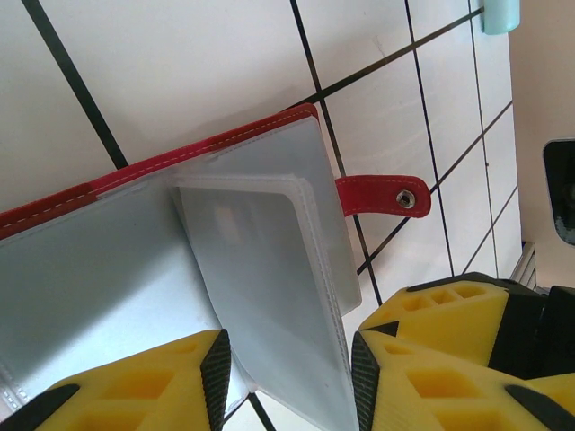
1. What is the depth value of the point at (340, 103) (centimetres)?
around 18.2cm
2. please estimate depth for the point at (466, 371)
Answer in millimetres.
around 68mm
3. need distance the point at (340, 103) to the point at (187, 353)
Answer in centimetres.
around 14.6cm
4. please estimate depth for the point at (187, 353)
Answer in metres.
around 0.077m
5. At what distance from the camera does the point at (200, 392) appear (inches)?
around 2.7in
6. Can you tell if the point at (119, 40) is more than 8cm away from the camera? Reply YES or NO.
YES
